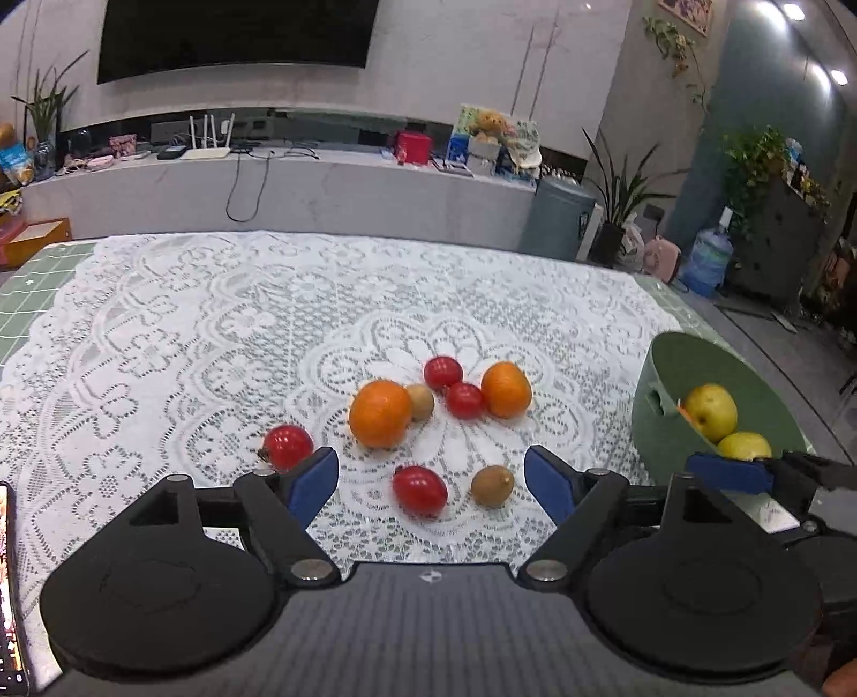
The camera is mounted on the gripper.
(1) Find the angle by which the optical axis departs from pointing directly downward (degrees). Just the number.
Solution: 54
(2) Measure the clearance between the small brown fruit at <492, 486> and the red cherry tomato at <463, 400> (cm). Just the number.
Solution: 6.0
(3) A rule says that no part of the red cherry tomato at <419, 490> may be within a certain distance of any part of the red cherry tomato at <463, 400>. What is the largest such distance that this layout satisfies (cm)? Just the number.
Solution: 7.2
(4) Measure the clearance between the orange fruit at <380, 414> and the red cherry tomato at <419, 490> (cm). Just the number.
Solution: 1.9
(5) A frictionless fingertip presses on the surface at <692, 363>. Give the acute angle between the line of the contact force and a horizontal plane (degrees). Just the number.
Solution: 20
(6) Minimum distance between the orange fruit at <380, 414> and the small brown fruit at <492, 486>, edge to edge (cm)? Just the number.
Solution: 5.2
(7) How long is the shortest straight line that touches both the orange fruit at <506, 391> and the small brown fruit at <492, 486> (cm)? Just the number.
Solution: 6.3
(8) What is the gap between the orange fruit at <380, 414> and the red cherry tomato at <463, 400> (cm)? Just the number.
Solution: 4.6
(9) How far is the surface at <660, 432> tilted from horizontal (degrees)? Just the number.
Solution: 74
